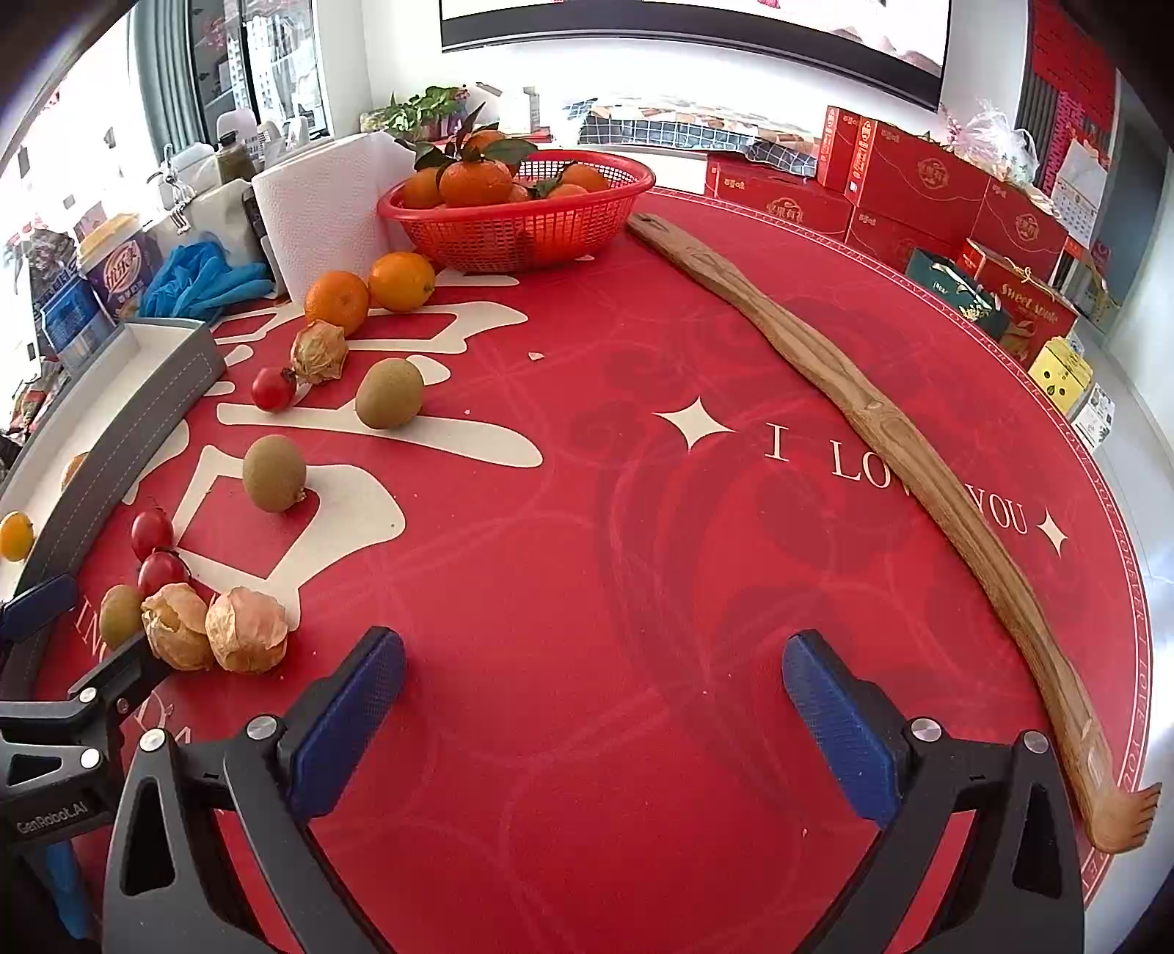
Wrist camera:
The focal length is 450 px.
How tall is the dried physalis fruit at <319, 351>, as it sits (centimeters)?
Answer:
It stands 2.5 cm high.
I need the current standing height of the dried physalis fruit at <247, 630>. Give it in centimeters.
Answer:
Its top is 2.4 cm up.
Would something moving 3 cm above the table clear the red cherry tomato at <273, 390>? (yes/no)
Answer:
yes
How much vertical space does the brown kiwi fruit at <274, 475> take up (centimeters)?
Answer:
I'd say 2.2 cm.
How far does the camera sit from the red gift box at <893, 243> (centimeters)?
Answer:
92.7 cm.
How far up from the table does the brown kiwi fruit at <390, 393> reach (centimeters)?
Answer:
It's 2.3 cm tall.
